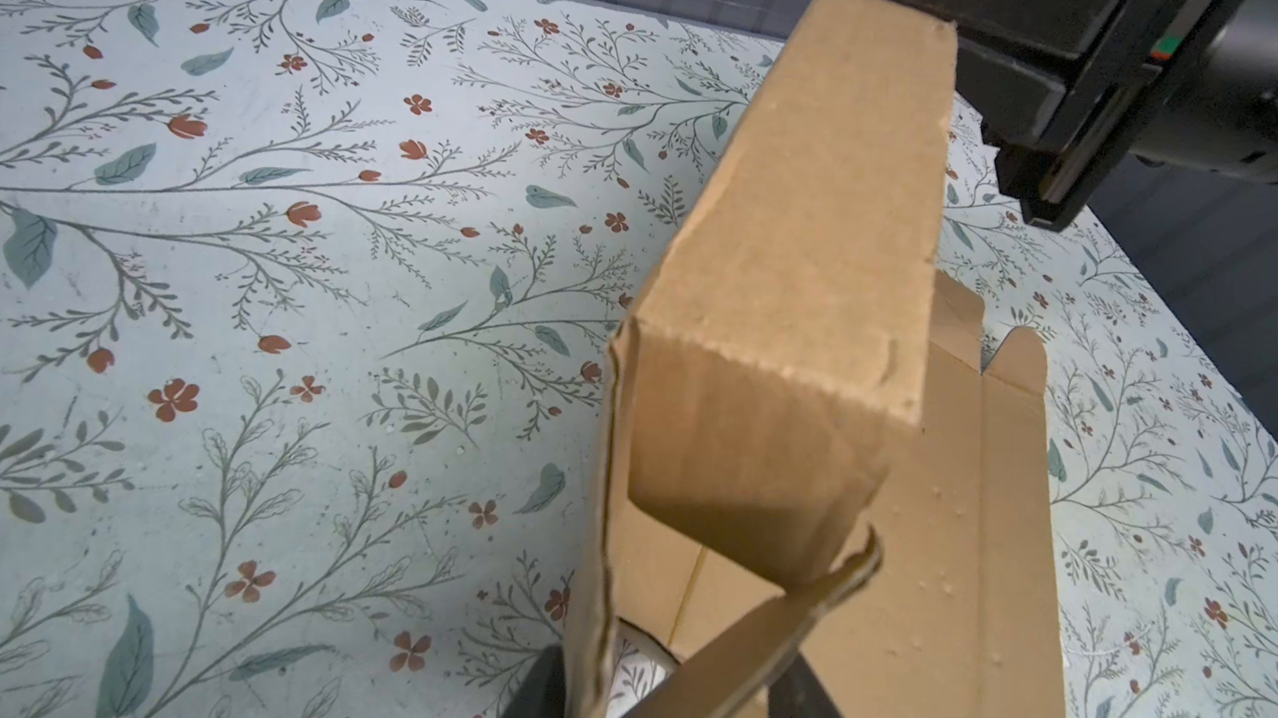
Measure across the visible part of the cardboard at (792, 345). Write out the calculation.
True span ≈ 4.8 cm
Edges: (626, 320), (925, 366)
Apparent span = √((925 − 626)² + (366 − 320)²) = 303 px
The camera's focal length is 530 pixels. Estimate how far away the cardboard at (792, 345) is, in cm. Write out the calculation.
Distance = focal length × true span ÷ apparent span = 530 × 4.8 ÷ 303 = 8.4 cm
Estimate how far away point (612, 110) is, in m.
0.398
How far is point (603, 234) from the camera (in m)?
0.334
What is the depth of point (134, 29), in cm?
28.7
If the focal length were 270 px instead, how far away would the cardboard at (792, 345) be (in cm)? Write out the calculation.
Distance = focal length × true span ÷ apparent span = 270 × 4.8 ÷ 303 = 4.3 cm
